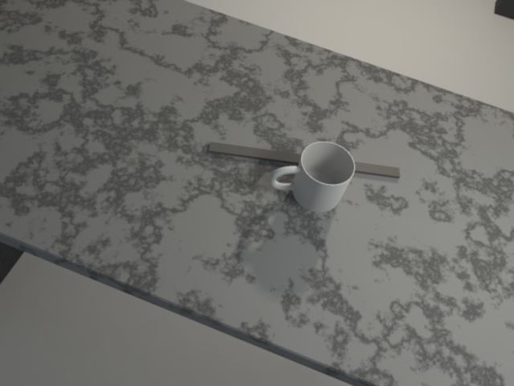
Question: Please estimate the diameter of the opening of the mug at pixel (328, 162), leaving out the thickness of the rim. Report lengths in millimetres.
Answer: 71

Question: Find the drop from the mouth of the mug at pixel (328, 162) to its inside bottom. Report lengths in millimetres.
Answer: 65

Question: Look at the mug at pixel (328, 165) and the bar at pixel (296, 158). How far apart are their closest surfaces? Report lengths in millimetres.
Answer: 8

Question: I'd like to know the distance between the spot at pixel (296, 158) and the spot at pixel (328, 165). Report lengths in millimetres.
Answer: 50

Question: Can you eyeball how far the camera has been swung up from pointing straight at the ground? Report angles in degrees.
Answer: 35

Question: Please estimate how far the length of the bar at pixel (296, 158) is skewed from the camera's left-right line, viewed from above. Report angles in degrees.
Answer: 4

